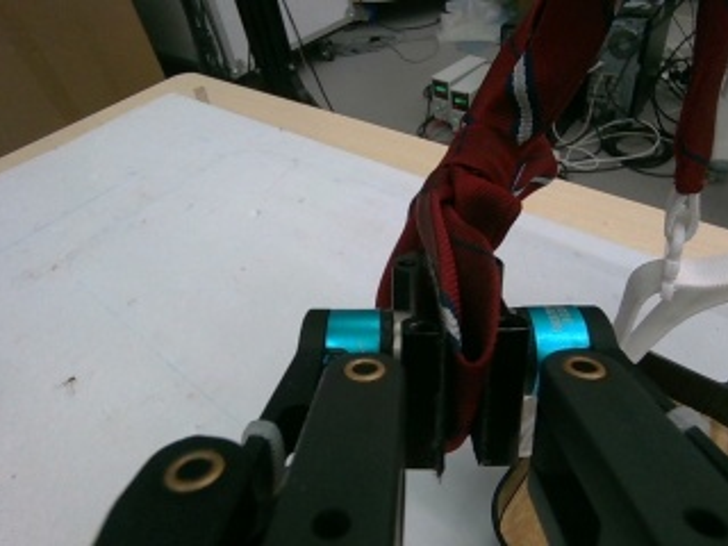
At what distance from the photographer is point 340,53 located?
228.3 centimetres

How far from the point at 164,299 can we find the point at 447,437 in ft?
0.85

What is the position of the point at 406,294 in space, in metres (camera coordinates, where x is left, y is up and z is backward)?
(-0.009, -0.004, -0.100)

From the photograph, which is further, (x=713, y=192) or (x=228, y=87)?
(x=713, y=192)

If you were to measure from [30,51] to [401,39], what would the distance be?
146.2 centimetres

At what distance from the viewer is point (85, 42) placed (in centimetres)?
160.1

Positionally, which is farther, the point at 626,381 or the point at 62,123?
the point at 62,123

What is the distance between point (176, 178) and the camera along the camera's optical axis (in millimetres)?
415

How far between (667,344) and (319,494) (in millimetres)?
229

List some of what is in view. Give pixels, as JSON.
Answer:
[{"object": "striped bow tie", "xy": [467, 192]}]

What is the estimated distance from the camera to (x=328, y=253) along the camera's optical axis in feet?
1.03

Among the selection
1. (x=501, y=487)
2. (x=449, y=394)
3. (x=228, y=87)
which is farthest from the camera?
(x=228, y=87)

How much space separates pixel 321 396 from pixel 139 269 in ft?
1.01

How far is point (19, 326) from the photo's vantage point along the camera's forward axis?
315 mm

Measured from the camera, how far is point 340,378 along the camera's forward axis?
0.224 ft

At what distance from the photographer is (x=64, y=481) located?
232mm

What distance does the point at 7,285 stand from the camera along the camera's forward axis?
0.35m

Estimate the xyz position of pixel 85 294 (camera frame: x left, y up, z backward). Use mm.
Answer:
(178, -14, -327)
